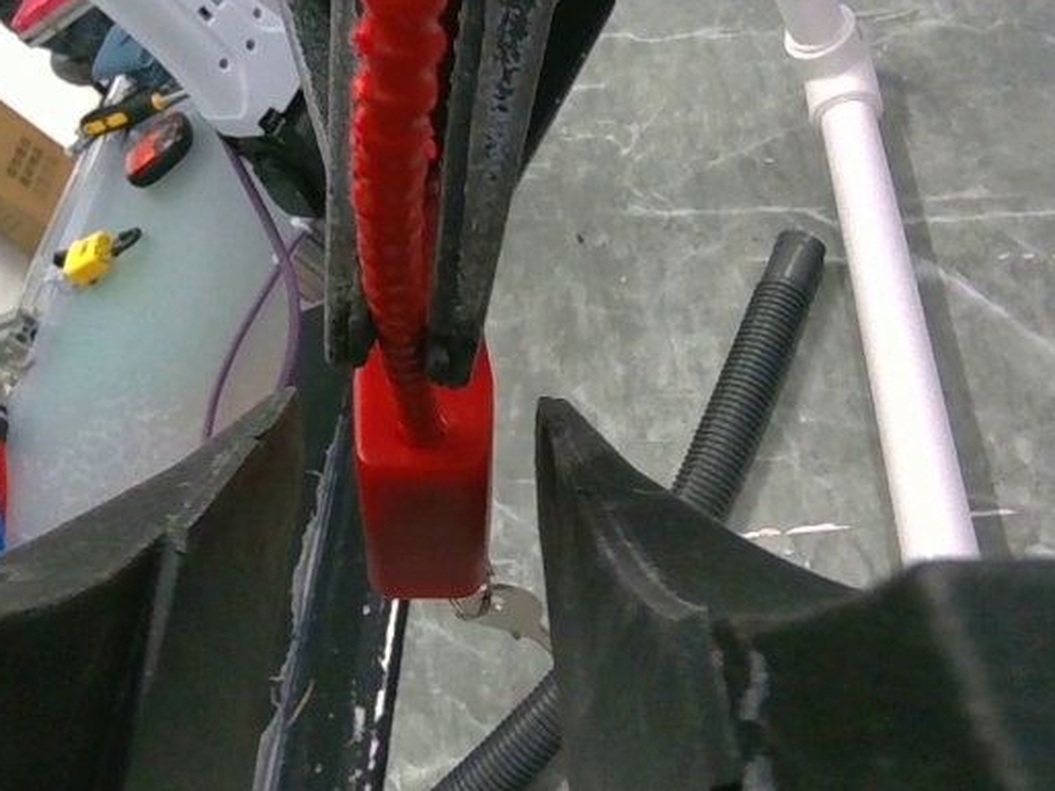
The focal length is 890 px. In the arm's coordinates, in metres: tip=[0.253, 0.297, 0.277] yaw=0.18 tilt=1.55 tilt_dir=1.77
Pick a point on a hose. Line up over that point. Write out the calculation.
Hose: at (514, 752)
Where the gripper would land: (831, 733)
Gap right in the image ≈ -0.122 m
Gap up in the image ≈ 0.003 m
Image right, in the arm's axes = (cos(yaw), sin(yaw)) = (cos(0.18), sin(0.18)) = (0.984, 0.179)
Image up, in the arm's axes = (-sin(yaw), cos(yaw)) = (-0.179, 0.984)
Move = gap right × image right + gap up × image up = -0.122 × (0.984, 0.179) + 0.003 × (-0.179, 0.984) = (-0.121, -0.019) m
Target = tip + move = (0.253, 0.297) + (-0.121, -0.019) = (0.132, 0.278) m
Length of the move = √((-0.121)² + (-0.019)²) = 0.122 m
Lined up already (within 0.02 m)? 0.122 ≥ 0.02, so no
